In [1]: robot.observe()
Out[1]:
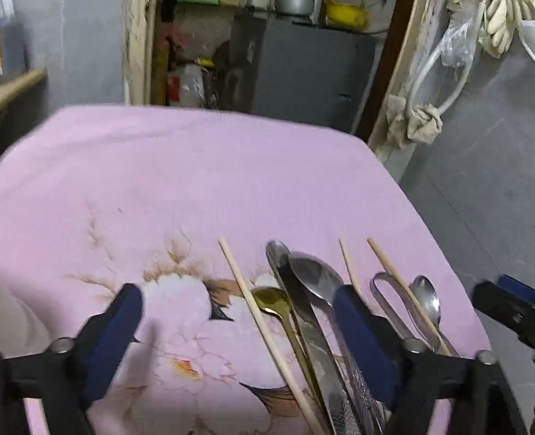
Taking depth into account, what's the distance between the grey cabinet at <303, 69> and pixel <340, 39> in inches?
7.9 in
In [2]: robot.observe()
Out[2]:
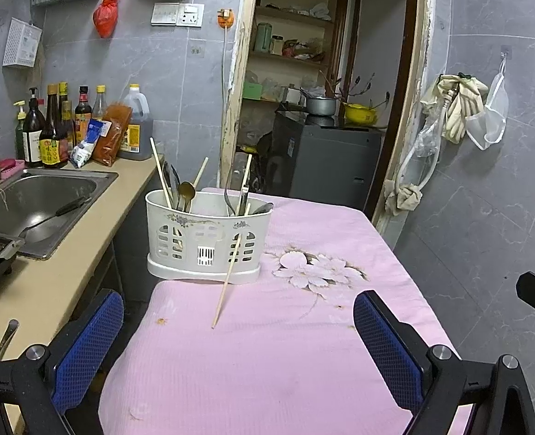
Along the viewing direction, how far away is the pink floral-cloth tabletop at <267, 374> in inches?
11.9 in
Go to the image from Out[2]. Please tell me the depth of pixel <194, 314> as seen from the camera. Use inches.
14.6 in
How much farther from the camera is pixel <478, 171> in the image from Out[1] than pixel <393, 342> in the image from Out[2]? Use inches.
19.9 in
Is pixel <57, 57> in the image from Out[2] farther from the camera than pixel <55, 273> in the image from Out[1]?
Yes
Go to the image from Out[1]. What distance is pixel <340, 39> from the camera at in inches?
35.4 in
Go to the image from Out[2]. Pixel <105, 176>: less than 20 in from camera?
No
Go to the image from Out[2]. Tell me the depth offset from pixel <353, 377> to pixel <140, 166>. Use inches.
19.8 in
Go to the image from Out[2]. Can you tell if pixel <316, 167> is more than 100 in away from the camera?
No
